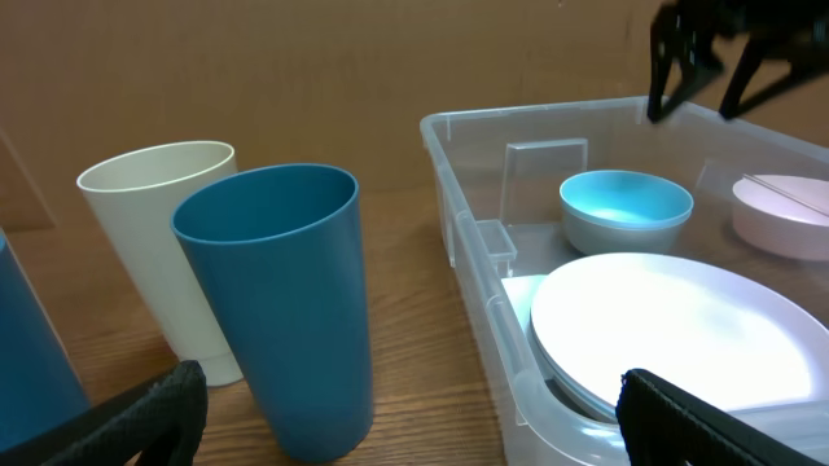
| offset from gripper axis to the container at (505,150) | 10 centimeters to the right, 5 centimeters down. |
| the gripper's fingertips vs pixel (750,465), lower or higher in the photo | Higher. |
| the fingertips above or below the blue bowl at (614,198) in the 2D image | Below. |
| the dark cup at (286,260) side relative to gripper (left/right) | Left. |
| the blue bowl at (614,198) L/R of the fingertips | Right. |
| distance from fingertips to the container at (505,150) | 40 centimeters. |
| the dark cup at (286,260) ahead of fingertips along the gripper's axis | 8 centimeters. |
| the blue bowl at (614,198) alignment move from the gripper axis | 21 centimeters to the right, 9 centimeters down. |
